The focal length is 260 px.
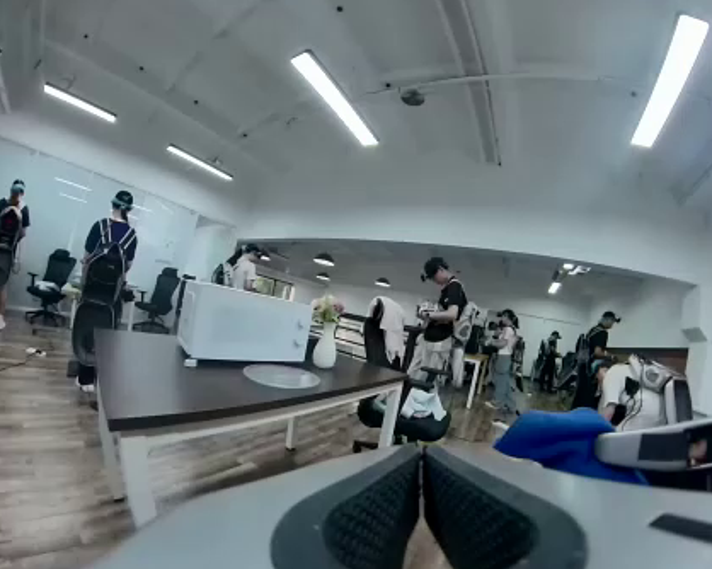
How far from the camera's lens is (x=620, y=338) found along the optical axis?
3.071 metres

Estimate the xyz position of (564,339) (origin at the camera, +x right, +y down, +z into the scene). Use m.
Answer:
(4.091, 1.031, 3.920)

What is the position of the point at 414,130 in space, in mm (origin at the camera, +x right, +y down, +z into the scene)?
(726, -2187, 3323)

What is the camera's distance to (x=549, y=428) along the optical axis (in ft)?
0.491

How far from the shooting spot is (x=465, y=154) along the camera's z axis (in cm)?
339.7

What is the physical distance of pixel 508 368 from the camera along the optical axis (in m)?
2.840

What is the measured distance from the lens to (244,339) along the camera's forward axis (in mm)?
932

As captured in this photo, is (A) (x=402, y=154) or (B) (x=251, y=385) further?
(A) (x=402, y=154)

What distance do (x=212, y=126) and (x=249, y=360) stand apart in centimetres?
524.6

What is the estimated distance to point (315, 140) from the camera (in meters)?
4.288

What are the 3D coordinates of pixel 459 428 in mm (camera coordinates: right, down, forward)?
(1097, 1613, 2417)

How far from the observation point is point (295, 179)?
5.364 meters

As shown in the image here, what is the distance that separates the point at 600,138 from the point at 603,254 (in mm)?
1402

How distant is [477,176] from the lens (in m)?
3.251

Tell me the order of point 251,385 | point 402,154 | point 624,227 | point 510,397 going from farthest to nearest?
point 402,154 > point 510,397 > point 624,227 > point 251,385

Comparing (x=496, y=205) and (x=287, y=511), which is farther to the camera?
(x=496, y=205)

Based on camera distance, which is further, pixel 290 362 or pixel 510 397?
pixel 510 397

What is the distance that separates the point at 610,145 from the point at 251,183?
21.504 feet

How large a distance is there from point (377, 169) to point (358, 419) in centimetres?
377.6

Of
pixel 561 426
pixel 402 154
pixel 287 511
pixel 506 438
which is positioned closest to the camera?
pixel 287 511

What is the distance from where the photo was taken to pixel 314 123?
3.873 meters

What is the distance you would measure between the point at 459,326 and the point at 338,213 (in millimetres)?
3148

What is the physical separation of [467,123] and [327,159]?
2730 millimetres
